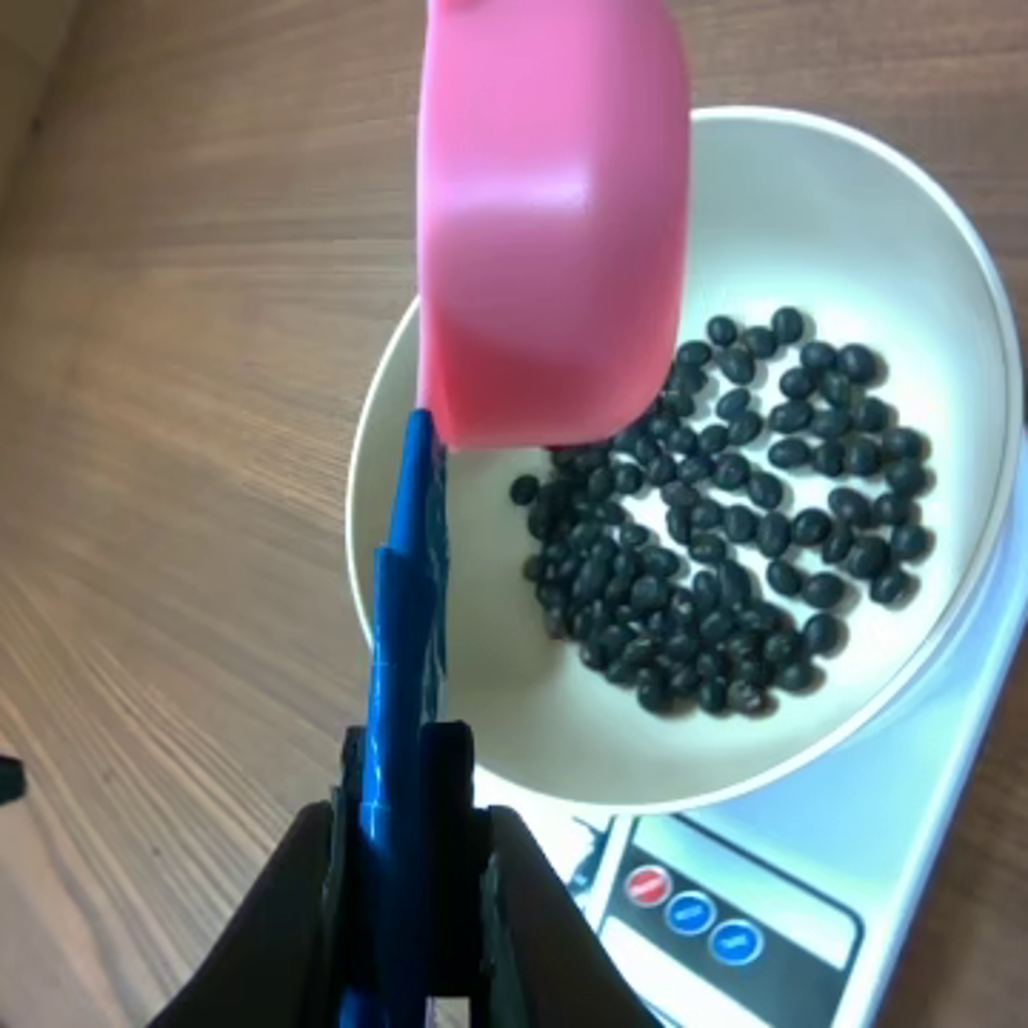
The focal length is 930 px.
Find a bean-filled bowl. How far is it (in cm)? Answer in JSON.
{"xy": [721, 566], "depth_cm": 24.9}
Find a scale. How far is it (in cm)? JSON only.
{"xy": [746, 898], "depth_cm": 24.9}
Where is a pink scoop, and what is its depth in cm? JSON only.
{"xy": [555, 129], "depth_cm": 11.5}
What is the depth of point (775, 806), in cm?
24.7
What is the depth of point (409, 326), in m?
0.276
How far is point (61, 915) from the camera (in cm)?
50.2
